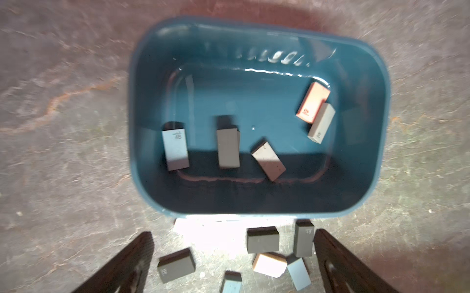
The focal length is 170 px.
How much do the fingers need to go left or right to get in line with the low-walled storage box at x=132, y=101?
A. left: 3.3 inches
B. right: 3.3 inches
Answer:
A
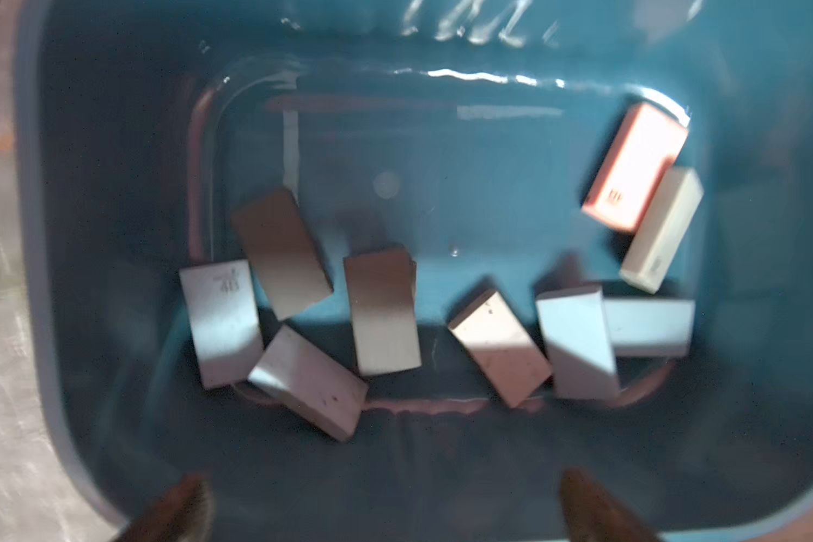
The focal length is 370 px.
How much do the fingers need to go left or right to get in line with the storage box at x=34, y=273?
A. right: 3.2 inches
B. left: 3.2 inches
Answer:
B
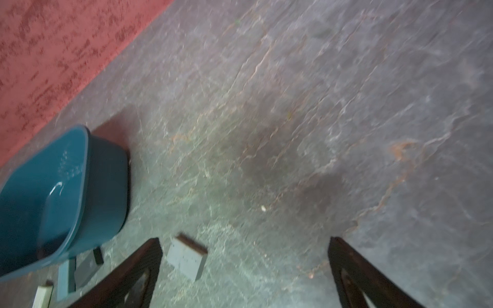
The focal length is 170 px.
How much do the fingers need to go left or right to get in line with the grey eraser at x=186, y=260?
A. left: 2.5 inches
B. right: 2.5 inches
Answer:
A
